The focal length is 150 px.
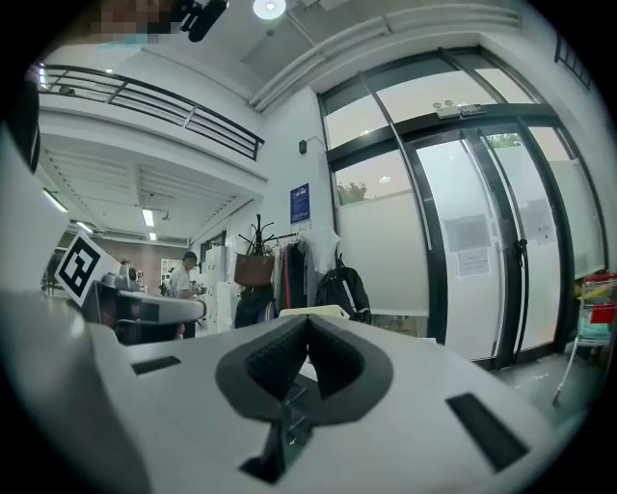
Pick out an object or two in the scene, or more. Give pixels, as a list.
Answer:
- person (180, 279)

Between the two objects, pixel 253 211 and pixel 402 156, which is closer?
pixel 402 156

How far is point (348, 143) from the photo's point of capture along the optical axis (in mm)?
1607

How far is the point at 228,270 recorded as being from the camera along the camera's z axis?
199.1 cm

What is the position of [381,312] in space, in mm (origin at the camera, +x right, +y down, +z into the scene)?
(749, 691, 1315)

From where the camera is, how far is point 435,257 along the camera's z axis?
1.039 m

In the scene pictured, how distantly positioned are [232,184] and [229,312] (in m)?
1.653

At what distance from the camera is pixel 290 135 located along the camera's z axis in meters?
1.951

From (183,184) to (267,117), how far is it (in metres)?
2.308

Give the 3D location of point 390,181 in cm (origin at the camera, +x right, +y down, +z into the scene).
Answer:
(90.4, -68.1, 138.8)

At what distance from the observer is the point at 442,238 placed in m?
1.016

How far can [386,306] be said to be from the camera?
1.294 meters

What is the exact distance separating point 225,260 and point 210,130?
2.073m

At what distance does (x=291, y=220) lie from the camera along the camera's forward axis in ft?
5.604

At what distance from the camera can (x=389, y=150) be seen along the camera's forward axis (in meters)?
1.389

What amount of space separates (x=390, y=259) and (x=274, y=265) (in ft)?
3.690

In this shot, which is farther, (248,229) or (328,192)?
(328,192)

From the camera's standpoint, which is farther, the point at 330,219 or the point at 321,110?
the point at 321,110
